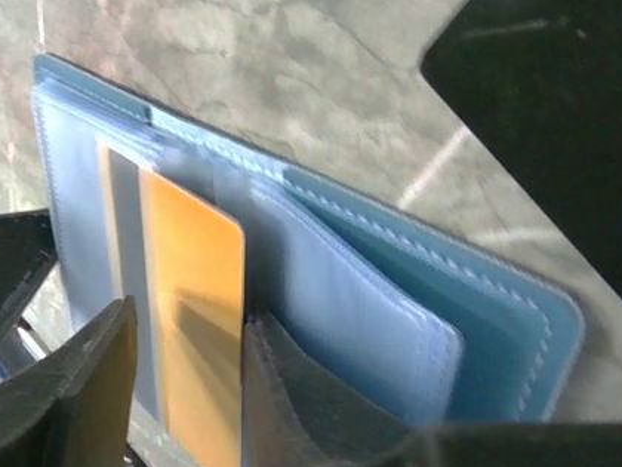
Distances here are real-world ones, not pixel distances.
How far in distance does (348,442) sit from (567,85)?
50mm

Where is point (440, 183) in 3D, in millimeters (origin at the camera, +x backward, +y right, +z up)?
(-107, 20, 8)

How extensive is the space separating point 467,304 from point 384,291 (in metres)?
0.01

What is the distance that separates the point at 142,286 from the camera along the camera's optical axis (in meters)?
0.17

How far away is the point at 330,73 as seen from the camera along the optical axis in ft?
0.37

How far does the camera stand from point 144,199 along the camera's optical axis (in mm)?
151

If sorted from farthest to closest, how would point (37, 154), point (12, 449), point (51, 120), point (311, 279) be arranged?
point (37, 154) > point (51, 120) > point (311, 279) > point (12, 449)

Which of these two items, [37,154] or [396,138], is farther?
[37,154]

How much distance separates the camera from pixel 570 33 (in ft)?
0.26

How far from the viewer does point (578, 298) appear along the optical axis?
9.9 centimetres

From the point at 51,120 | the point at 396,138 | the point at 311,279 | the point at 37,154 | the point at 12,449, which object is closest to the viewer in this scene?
the point at 12,449

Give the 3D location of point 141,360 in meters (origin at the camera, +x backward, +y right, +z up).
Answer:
(-0.183, -0.050, -0.037)

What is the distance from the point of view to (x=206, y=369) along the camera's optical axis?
158 millimetres

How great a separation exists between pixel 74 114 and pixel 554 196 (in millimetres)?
122

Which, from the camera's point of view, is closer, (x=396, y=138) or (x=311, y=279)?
(x=396, y=138)

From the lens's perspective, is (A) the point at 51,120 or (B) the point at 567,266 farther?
(A) the point at 51,120

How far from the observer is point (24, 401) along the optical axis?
0.264 ft

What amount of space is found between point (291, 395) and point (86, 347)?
3.9 cm

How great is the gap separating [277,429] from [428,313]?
0.04 m

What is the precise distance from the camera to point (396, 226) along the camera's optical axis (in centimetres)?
11.5

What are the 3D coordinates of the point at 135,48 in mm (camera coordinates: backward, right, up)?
(-149, -42, 44)

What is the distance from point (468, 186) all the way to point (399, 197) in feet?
0.04

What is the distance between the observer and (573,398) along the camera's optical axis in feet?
0.35
